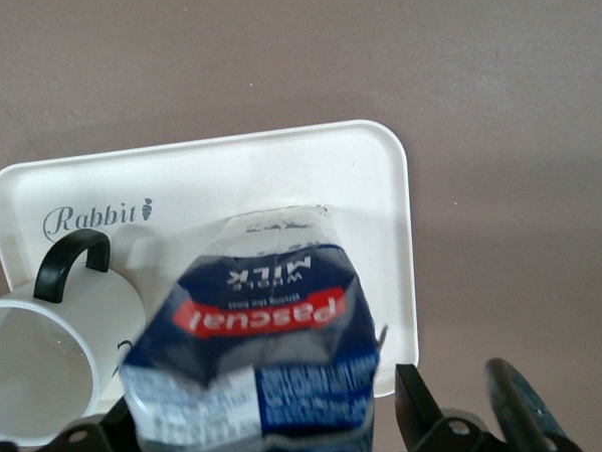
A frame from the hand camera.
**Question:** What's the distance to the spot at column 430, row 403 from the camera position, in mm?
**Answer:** ~117 mm.

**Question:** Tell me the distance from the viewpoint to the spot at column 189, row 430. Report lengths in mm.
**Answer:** ~96 mm.

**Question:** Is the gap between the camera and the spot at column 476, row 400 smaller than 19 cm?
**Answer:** Nope.

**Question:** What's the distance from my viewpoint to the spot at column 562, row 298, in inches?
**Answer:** ~12.3 in.

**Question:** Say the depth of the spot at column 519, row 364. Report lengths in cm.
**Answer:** ~32.6 cm.

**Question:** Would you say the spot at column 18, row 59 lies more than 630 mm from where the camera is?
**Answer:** Nope.

